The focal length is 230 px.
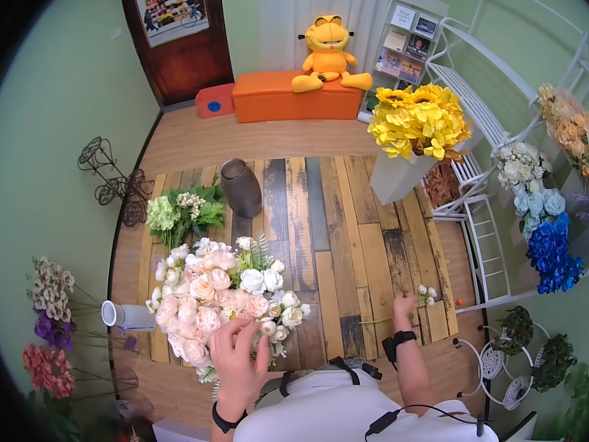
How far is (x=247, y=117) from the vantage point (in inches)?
71.37

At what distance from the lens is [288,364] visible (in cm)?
60.3

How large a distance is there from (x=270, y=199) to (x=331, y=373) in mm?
622

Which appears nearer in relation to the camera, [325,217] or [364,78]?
[325,217]

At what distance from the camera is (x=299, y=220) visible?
2.639ft

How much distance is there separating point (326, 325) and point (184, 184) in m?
0.78

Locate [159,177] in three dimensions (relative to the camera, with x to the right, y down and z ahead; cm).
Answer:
(-63.6, -19.8, 91.0)

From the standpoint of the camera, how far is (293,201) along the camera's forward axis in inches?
32.79

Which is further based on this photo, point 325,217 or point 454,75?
point 454,75

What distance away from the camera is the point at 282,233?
0.79m

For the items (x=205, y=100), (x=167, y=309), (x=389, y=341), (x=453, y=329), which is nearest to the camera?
(x=167, y=309)

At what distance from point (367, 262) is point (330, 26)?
175.2 centimetres

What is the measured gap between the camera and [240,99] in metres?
1.69

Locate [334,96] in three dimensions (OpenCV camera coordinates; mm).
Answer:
(313, -1057, 1698)

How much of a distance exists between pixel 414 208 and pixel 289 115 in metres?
1.43

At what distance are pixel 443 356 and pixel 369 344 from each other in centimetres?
94.0

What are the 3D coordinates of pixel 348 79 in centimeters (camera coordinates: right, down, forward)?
(41.6, -116.6, 155.0)

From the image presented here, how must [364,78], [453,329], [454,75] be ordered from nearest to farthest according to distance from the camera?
1. [453,329]
2. [454,75]
3. [364,78]

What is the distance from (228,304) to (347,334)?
46.2 cm

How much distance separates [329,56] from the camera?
1499mm

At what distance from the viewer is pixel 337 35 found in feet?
4.34

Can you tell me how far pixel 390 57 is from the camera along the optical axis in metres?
1.42

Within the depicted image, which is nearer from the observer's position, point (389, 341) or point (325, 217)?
point (389, 341)
